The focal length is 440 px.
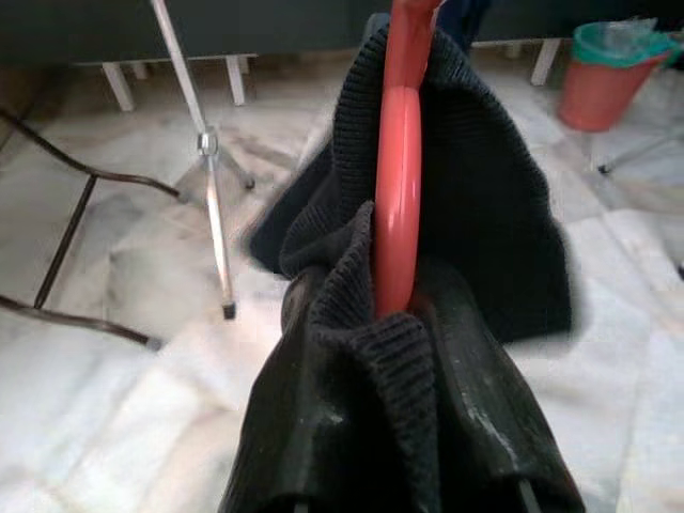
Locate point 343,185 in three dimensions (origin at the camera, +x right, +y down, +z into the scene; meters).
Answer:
(-0.001, -0.015, 0.090)

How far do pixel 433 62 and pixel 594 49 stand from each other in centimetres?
145.3

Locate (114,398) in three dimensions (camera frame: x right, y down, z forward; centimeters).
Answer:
(-44.3, 26.9, 82.3)

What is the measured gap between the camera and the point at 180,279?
39.44 inches

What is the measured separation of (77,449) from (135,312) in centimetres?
28.3

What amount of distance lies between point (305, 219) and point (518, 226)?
5.0 centimetres

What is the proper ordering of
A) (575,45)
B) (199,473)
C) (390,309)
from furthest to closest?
(575,45) → (199,473) → (390,309)

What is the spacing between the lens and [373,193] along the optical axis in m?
0.090

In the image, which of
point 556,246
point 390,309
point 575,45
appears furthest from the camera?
point 575,45

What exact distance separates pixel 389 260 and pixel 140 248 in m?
1.119

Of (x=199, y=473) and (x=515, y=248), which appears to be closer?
(x=515, y=248)

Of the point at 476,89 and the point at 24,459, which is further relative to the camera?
the point at 24,459

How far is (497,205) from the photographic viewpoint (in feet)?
0.302

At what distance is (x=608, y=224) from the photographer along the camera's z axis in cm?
112.0

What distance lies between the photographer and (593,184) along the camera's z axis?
1.229 m

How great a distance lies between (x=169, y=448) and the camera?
76.8 cm

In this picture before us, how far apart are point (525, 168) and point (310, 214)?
0.162 ft

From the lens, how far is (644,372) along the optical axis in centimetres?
85.8

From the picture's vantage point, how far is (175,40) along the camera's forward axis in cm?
69.6

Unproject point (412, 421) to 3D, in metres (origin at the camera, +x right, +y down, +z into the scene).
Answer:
(0.010, 0.025, 0.065)

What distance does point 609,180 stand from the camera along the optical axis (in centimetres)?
124.3

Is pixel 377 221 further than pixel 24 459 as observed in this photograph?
No

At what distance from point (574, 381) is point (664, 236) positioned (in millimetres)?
529
